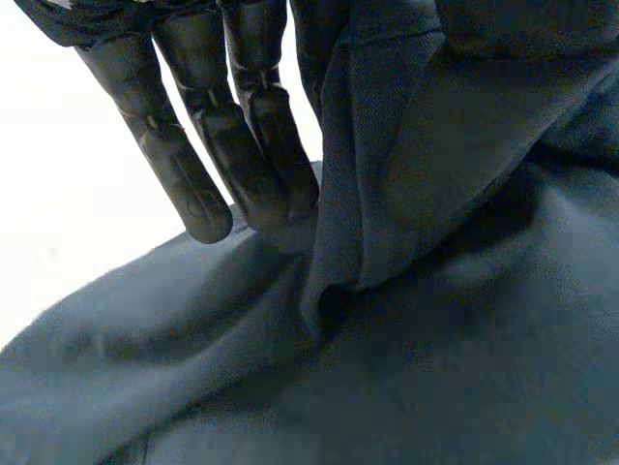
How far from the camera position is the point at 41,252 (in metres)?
0.538

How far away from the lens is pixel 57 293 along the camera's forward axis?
54.3 centimetres

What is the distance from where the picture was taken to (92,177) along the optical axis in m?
0.599

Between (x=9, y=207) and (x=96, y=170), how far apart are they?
0.425 ft

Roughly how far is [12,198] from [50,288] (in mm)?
136

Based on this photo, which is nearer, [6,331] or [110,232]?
[6,331]

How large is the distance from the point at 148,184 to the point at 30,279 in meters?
0.228

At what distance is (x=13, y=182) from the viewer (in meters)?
0.530

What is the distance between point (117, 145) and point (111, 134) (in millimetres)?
20

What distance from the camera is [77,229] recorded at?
574 millimetres

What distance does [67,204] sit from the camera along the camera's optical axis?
0.569 metres

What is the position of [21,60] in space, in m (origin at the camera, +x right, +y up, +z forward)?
(-0.430, 0.261, 0.561)

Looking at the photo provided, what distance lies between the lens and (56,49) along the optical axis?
595 millimetres

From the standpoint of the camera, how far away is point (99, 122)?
619 millimetres

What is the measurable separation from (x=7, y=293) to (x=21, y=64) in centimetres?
33.7

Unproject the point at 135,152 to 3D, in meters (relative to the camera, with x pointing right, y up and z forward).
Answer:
(-0.301, 0.143, 0.652)

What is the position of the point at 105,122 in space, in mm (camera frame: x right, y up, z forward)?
(-340, 188, 626)

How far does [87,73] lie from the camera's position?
0.620 meters

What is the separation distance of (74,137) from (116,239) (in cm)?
17.2
